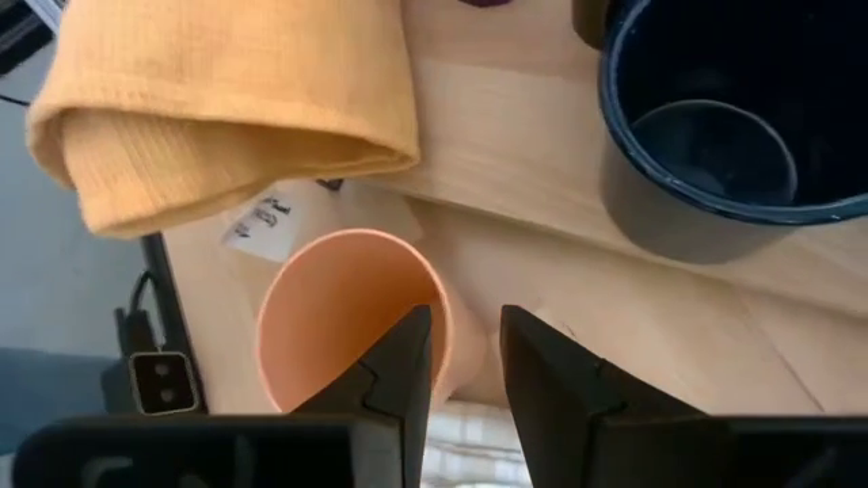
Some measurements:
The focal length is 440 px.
### If this image loads line by line from the top down, which of the black cup or the mug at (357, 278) appears on screen first?
the black cup

### Discarding the one that sits higher in the picture, which of the mug or the black cup is kept?
the mug

### If the gripper moves left in the camera's view, relative to the mug is it heading toward it or away from it?
toward it

### Suppose a toy car drives from the black cup straight to the photo's left side. Does it have to cross the middle of the photo?
yes

### A lid slides in horizontally and hides the mug only after hiding the black cup. From which side of the image does it enter: right or left?
right

